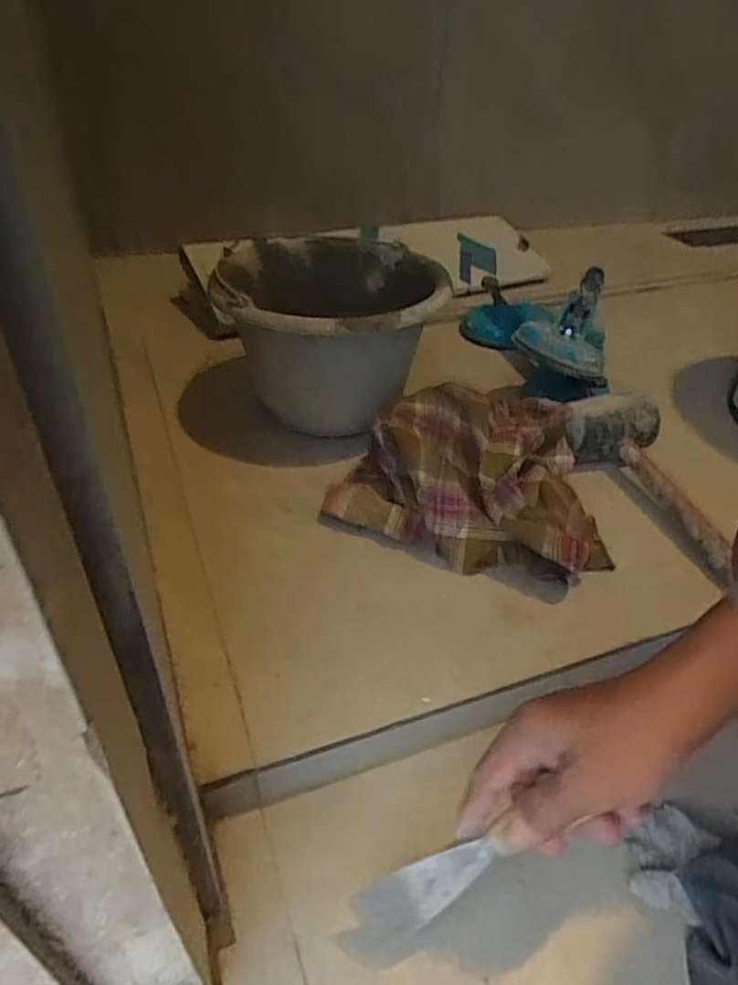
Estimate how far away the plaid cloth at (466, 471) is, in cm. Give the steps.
Opposite edges: (320, 511), (613, 565)
Actual span ≈ 29.6 cm
Apparent span = sqrt((613 - 320)^2 + (565 - 511)^2) = 298 px
Focal length ≈ 630 px
Depth = focal length * actual span / apparent span = 630 * 29.6 / 298 = 62.6 cm
